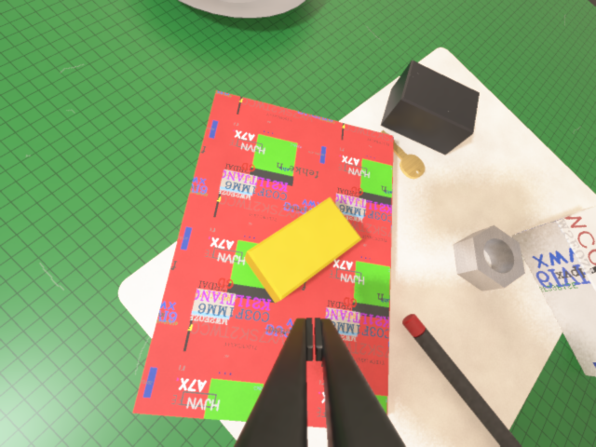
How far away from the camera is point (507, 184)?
0.883ft

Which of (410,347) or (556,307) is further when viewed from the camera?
(556,307)

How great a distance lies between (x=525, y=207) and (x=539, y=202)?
0.056 ft

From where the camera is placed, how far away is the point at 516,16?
348 mm

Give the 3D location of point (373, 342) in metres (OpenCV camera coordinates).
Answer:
(0.044, 0.068, 0.183)

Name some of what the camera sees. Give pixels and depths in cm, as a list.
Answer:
- pen [459, 382]: 19.7 cm
- key [409, 162]: 24.9 cm
- box [567, 277]: 22.2 cm
- block [301, 249]: 16.7 cm
- book [223, 294]: 17.2 cm
- nut [498, 255]: 23.4 cm

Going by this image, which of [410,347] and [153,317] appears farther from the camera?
[410,347]

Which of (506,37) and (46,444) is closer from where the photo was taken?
(46,444)

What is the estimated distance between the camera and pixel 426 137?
0.822ft

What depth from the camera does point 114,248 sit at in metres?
0.185

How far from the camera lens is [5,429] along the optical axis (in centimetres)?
15.0

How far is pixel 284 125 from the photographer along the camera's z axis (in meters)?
0.214

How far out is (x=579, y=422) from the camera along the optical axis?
8.57 inches

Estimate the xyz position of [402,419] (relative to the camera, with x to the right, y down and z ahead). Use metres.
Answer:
(0.063, 0.118, 0.192)

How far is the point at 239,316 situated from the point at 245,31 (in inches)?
8.76

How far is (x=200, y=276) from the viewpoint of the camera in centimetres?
17.2

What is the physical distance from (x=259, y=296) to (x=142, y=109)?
0.493 ft

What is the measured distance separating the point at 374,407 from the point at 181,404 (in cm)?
11.7
